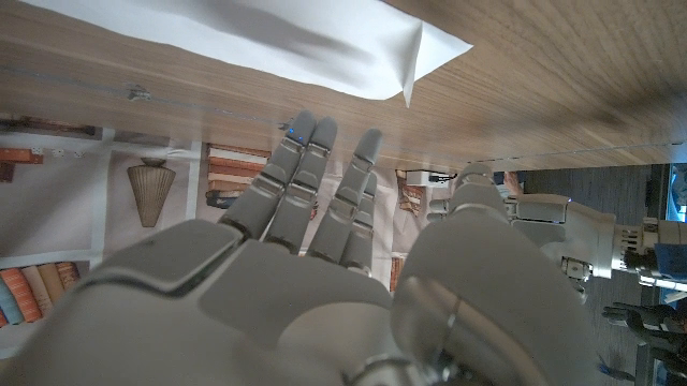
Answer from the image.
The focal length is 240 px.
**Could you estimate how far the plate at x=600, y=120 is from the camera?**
not in view

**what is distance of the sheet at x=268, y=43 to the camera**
16.2 centimeters

